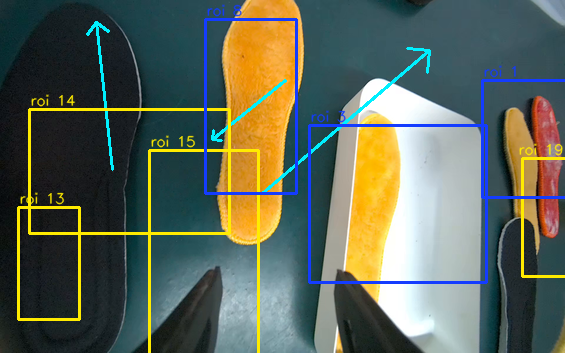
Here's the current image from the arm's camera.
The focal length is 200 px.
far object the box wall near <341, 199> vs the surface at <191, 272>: The box wall near <341, 199>
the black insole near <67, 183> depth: 0.136 m
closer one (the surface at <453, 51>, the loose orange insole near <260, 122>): The loose orange insole near <260, 122>
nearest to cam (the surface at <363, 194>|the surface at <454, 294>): The surface at <363, 194>
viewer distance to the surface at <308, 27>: 0.216 m
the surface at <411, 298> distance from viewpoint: 0.229 m
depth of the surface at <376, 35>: 0.247 m
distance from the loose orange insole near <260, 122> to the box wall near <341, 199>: 0.102 m
